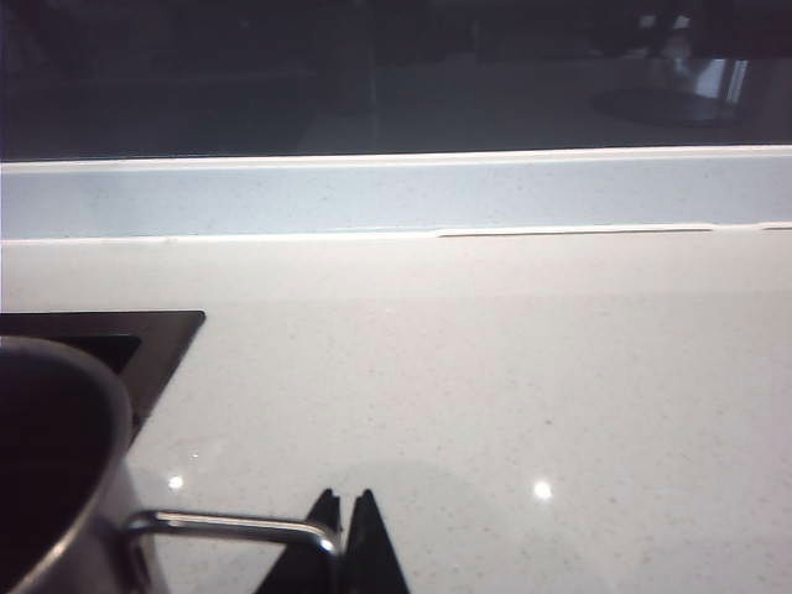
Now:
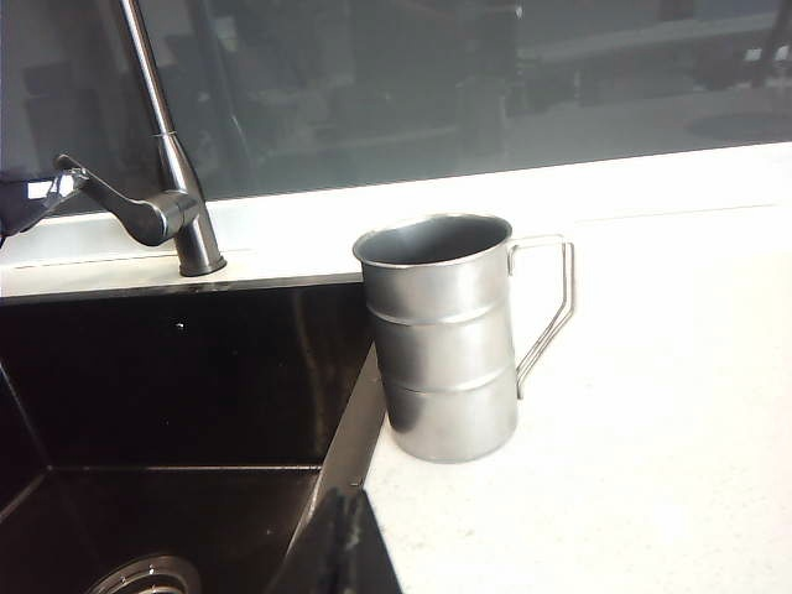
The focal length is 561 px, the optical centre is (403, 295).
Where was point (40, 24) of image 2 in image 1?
out of view
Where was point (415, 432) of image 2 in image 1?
out of view
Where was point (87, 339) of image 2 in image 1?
out of view
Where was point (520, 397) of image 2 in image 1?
out of view
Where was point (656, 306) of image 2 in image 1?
[551, 434]
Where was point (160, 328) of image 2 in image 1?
out of view
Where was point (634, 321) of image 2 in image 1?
[513, 473]
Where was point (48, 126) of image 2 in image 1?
out of view
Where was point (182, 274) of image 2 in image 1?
out of view
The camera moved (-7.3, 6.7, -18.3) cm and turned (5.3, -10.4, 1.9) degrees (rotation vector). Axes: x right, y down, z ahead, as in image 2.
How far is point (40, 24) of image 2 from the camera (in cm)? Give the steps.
Same point in image 1: out of view, so can't triangulate
Depth by eye ≈ 59.3 cm
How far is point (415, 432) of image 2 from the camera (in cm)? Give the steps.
Same point in image 1: out of view, so can't triangulate
Depth by eye ≈ 27.4 cm
